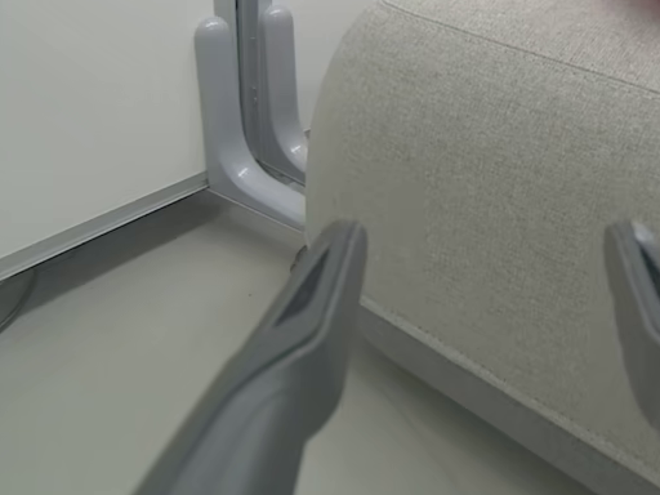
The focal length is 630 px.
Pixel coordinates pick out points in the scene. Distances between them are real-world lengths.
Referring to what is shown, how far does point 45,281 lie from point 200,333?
174 mm

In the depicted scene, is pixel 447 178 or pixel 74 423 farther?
pixel 74 423

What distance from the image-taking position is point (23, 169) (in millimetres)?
584

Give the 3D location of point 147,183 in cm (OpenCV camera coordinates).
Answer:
(-17.2, -6.5, 68.1)

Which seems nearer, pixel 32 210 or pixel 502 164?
pixel 502 164

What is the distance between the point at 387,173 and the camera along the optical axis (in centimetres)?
41.6

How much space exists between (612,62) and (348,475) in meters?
0.369

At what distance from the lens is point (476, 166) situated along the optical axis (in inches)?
14.09

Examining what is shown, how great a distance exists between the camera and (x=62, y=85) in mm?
574

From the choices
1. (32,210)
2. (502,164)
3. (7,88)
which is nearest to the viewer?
(502,164)

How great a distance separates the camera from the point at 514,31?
0.346 metres

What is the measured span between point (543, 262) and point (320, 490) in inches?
10.50

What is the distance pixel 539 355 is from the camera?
378 millimetres

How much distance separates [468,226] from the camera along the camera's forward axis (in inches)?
14.91

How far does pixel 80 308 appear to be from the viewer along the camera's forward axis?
676mm

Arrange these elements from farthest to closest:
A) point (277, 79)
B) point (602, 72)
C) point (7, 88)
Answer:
point (277, 79)
point (7, 88)
point (602, 72)

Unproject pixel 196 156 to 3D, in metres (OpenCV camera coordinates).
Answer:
(-0.134, -0.097, 0.711)

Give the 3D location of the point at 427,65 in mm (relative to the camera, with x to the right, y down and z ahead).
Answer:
(57, -111, 375)

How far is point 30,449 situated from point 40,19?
326mm

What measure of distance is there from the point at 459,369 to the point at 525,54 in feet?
0.751

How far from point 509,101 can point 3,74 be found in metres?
0.397

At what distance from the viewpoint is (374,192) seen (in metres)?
0.432
